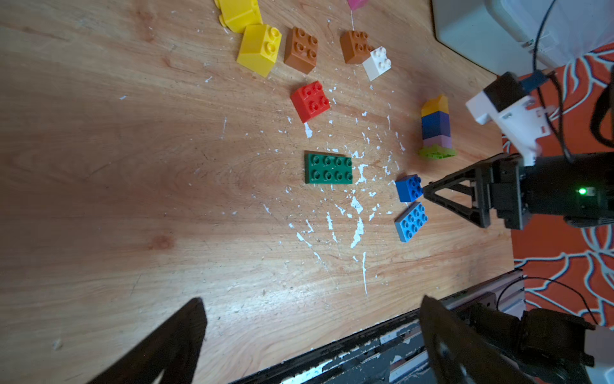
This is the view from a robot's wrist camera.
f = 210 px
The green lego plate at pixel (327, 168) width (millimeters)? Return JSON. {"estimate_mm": 32}
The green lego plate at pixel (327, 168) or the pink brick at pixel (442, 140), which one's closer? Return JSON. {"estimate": "green lego plate"}
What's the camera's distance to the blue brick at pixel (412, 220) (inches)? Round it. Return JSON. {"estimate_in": 13}
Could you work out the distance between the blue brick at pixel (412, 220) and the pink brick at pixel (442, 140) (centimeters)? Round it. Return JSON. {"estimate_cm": 14}
